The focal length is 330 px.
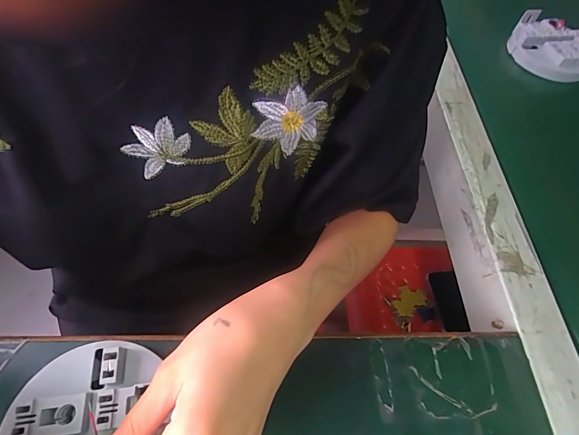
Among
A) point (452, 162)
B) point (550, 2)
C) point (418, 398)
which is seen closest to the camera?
point (418, 398)

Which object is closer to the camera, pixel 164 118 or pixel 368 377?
pixel 164 118

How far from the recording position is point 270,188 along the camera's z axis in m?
0.244

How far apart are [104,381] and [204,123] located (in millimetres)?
164

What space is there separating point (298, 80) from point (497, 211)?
0.224 m

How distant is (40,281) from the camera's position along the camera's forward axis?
3.433 ft

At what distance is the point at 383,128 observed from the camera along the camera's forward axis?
0.234 meters

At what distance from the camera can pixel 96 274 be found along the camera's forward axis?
0.906 feet

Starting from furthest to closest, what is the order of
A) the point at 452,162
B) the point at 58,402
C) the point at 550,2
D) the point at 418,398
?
the point at 550,2
the point at 452,162
the point at 418,398
the point at 58,402

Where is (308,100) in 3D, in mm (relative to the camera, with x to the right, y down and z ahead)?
(11, -68, 197)

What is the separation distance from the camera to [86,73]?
16.8 cm

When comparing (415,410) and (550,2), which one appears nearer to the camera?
(415,410)

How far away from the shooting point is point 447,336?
0.770ft

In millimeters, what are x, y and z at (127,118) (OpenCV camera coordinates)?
(-90, -55, 190)

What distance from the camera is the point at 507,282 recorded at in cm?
26.0

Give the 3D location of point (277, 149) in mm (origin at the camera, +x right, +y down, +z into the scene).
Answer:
(-8, -44, 220)

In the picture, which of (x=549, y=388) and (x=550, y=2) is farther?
(x=550, y=2)

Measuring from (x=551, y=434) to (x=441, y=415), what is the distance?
0.226 ft

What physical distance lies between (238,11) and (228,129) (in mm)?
60

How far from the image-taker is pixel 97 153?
0.666ft

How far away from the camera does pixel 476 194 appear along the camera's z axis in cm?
30.0

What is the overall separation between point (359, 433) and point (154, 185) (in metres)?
0.210

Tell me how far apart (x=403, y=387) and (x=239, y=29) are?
0.236m
